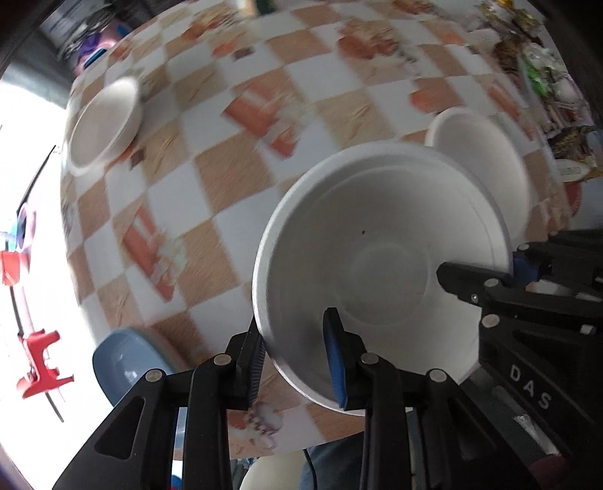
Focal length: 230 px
Estimate the true distance between the spot at column 440, row 112 and the spot at column 225, row 158. (Unit: cm) Number only.
23.4
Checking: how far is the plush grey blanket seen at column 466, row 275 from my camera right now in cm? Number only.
not in frame
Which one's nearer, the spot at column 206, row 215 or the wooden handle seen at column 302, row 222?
no wooden handle visible
How far is it from the spot at column 271, row 116 over to the white foam bowl seen at column 377, row 241 in cm? Number only.
16.0
Point to a chequered table, then give the depth in cm.
column 226, row 170, 19.7 cm
Camera distance of the spot at column 254, row 152 in cm? Number only.
19.5
